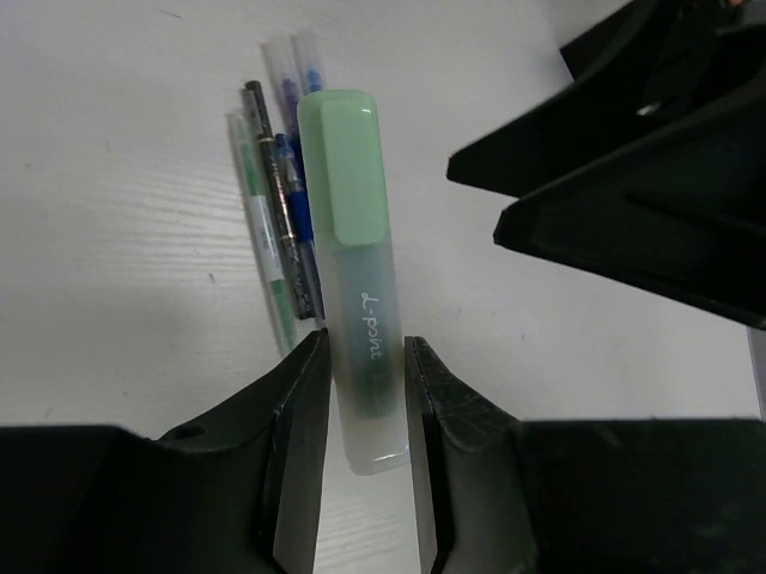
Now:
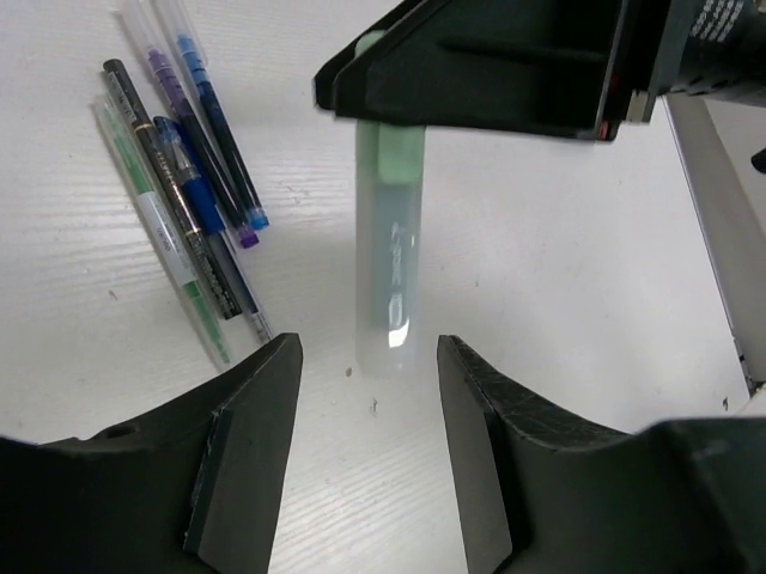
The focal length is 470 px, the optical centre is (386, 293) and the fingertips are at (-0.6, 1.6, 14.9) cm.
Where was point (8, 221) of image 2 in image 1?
[144, 199]
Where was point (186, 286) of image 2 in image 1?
[273, 283]
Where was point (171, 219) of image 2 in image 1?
[272, 222]
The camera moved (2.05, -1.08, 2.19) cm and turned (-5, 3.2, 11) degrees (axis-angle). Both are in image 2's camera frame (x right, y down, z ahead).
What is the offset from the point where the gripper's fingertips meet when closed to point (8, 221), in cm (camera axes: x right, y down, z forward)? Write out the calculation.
Match in image 1: (144, 199)
Lens distortion: small
Corrected for the turn = (144, 199) rotated by (5, -3.2, -11) degrees = (87, 205)
Disparity in x = 87 - 8 = 79 px
Pixels from centre = 87 - 386 = -299 px
Depth = (focal length * move right - pixels from centre * move ahead) / disparity = (470 * 2.05 - (-299) * 2.19) / 79 = (963.5 - (-654.81)) / 79 = 1618.31 / 79 = 20.5 cm
Right of the camera ~ -16.7 cm
Down from the camera ~ -3.2 cm
From the fingertips = (right, down, depth) - fingertips = (-16.7, -3.2, 20.5) - (-0.6, 1.6, 14.9) = (-16.1, -4.8, 5.6) cm
Would the fingertips close on that exact spot? no
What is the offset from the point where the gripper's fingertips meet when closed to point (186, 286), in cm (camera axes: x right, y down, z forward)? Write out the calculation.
Match in image 1: (273, 283)
Lens distortion: small
Corrected for the turn = (273, 283) rotated by (5, -3.2, -11) degrees = (241, 266)
Disparity in x = 241 - 186 = 55 px
Pixels from centre = 241 - 386 = -145 px
Depth = (focal length * move right - pixels from centre * move ahead) / disparity = (470 * 2.05 - (-145) * 2.19) / 55 = (963.5 - (-317.55)) / 55 = 1281.05 / 55 = 23.3 cm
Right of the camera = (x - centre x) * depth / focal length = (186 - 386) * 23.3 / 470 = -9.9 cm
Down from the camera = (y - centre y) * depth / focal length = (286 - 293) * 23.3 / 470 = -0.3 cm
From the fingertips = (right, down, depth) - fingertips = (-9.9, -0.3, 23.3) - (-0.6, 1.6, 14.9) = (-9.3, -1.9, 8.4) cm
Would the fingertips close on that exact spot? no
